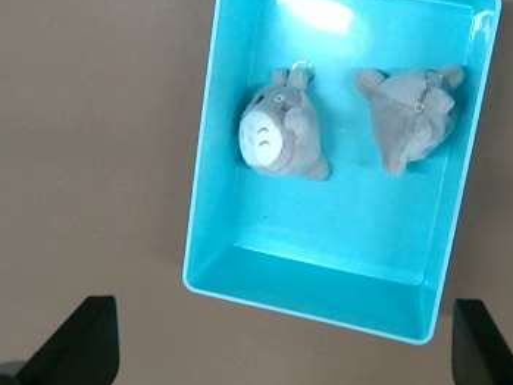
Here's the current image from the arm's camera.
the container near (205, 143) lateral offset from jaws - left: 98 millimetres
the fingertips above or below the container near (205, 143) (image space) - below
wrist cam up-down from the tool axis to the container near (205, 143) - up: 5 millimetres
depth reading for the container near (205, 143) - 533 millimetres
